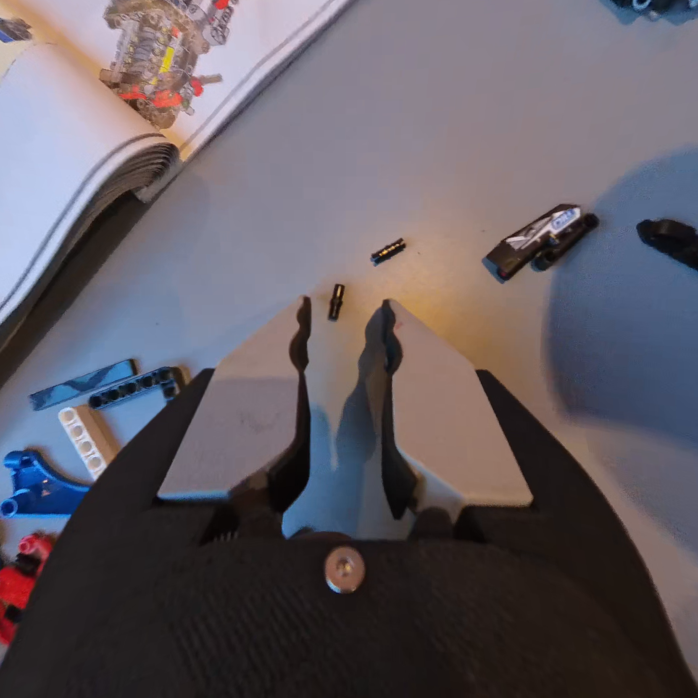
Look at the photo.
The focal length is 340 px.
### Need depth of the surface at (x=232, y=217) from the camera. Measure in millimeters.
161mm

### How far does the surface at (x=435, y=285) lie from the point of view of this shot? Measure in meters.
0.159m

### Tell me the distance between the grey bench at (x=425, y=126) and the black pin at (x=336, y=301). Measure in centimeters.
9.8cm

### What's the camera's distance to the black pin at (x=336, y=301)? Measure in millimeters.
154mm

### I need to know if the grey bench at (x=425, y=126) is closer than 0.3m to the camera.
Yes

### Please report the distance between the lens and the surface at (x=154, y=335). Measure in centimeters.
16.0cm

